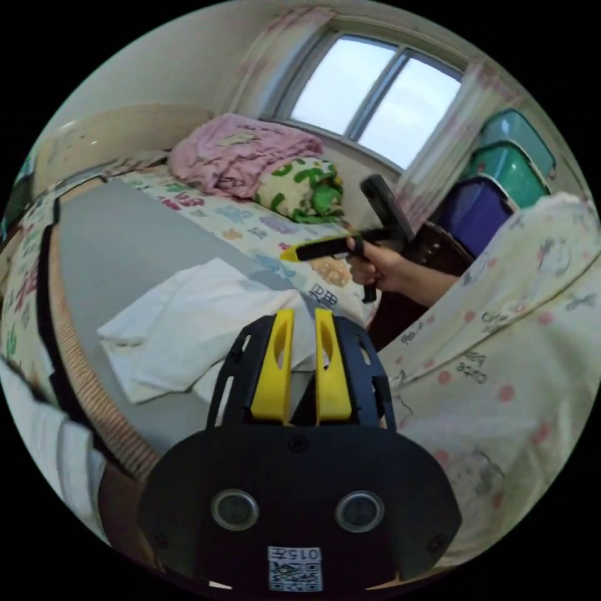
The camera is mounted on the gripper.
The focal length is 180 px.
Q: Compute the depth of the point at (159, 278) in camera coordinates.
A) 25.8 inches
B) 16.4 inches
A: B
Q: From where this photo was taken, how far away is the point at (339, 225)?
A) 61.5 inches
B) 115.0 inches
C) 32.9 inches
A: A
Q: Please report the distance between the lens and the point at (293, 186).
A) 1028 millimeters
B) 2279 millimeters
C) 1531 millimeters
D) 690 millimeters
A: A
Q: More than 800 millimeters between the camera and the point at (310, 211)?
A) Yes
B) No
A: A
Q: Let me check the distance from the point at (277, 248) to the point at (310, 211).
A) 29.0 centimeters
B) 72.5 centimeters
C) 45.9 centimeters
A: B
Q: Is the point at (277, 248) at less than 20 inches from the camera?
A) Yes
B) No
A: B
